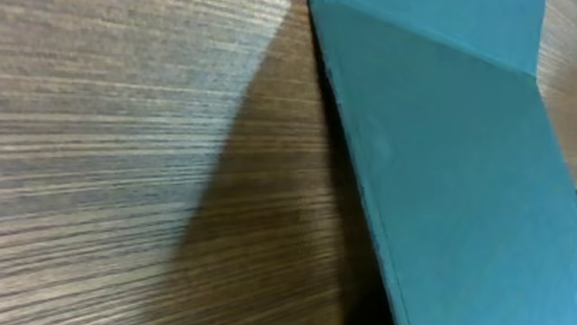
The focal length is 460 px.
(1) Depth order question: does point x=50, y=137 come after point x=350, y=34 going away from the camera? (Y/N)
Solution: N
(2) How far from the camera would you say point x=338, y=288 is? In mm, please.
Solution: 192
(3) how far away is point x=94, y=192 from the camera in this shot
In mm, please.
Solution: 128
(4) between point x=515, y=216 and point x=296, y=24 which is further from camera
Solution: point x=515, y=216
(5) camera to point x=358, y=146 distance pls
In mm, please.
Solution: 153
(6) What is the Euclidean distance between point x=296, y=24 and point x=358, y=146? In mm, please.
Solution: 49
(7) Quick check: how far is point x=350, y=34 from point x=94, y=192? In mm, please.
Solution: 104
